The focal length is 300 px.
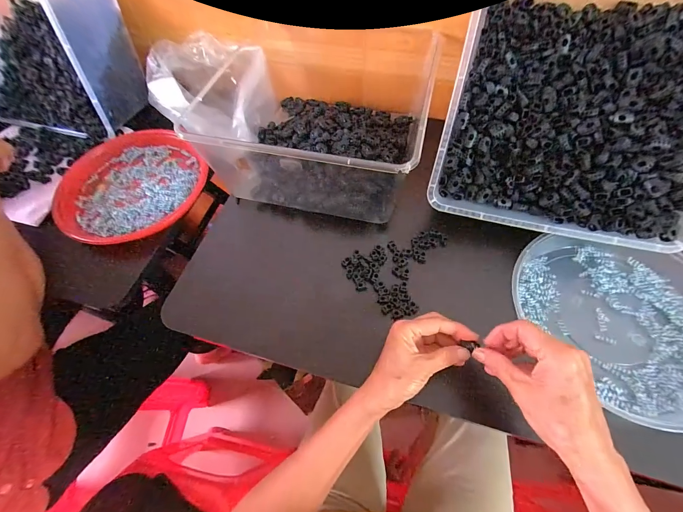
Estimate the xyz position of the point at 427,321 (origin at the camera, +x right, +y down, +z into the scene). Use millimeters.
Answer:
(90, 69, 318)

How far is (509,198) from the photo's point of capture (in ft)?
1.325

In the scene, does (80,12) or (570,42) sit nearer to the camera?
(570,42)

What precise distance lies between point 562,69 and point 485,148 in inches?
5.37

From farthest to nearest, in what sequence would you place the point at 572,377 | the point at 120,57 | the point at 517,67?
the point at 120,57 → the point at 517,67 → the point at 572,377

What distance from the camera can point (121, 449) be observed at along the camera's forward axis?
0.938m

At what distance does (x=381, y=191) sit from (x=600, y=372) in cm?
33.9

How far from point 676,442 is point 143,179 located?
37.24 inches

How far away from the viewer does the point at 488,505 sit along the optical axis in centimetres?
45.7

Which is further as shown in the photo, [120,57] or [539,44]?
[120,57]

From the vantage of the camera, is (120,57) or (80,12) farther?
(120,57)

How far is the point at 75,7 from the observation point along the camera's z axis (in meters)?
0.477

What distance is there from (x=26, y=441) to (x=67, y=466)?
9.5 centimetres

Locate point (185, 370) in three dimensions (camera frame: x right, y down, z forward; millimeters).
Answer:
(-535, 394, 1043)

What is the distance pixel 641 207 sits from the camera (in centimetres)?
35.0

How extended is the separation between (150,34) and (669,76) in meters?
0.837

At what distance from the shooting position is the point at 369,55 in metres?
0.527

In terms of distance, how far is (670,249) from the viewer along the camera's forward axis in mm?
350

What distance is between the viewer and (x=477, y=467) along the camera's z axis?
1.583ft

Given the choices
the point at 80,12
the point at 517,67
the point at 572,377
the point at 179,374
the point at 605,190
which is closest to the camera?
the point at 572,377

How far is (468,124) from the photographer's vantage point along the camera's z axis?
39.9 cm

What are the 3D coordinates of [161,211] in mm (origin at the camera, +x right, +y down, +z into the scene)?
(-292, -72, 491)

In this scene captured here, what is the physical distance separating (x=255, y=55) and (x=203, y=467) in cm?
106.9
